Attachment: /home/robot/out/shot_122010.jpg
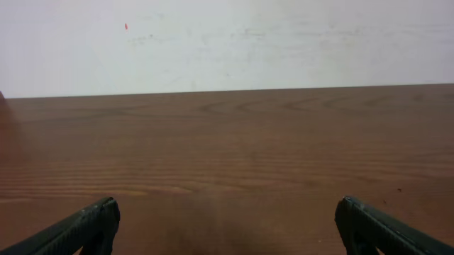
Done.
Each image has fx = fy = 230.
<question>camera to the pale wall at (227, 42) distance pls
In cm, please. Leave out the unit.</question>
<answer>54.6</answer>
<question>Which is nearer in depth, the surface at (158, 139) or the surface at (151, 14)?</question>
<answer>surface at (158, 139)</answer>
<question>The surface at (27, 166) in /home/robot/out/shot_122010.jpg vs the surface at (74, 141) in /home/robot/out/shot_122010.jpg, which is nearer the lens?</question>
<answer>surface at (27, 166) in /home/robot/out/shot_122010.jpg</answer>
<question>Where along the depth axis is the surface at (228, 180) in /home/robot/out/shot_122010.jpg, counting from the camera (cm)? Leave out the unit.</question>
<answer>33.7</answer>
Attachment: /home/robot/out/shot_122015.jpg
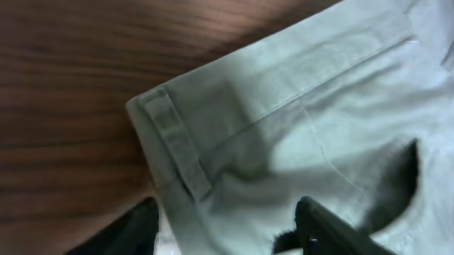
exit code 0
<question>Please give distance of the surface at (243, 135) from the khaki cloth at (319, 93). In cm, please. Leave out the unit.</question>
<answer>6.7</answer>
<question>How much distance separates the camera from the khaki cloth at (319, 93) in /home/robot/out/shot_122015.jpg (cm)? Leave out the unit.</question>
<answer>15.9</answer>
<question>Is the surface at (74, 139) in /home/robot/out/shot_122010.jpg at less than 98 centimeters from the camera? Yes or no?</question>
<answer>yes</answer>
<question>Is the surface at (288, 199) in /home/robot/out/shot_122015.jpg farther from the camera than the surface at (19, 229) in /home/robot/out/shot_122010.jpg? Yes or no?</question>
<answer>no</answer>
